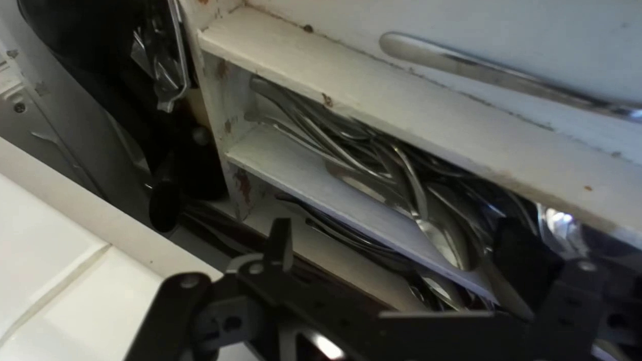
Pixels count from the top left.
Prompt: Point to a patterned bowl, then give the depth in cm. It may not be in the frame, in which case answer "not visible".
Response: not visible

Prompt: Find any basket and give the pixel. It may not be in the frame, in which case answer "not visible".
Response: not visible

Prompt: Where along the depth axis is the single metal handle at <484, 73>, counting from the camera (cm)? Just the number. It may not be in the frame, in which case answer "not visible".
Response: 15.4

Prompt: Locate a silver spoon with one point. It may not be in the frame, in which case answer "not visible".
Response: <444, 241>

